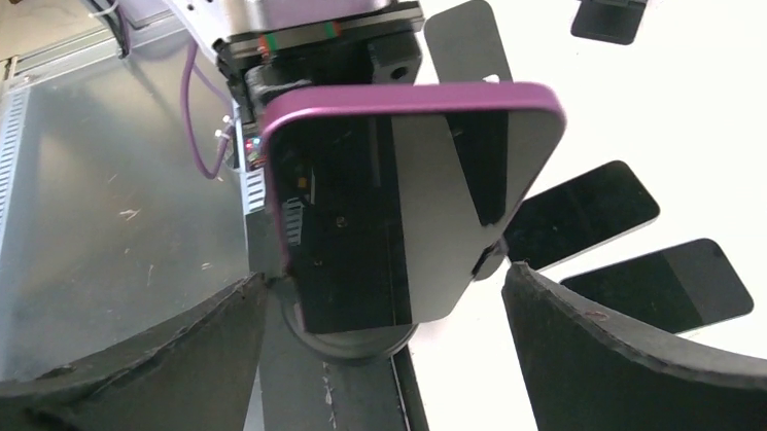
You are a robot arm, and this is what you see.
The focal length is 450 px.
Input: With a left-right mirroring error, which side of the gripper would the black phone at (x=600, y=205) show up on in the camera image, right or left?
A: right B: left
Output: B: left
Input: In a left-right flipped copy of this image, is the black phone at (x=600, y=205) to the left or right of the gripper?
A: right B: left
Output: B: left
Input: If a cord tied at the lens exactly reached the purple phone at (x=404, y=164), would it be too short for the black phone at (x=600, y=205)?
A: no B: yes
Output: B: yes
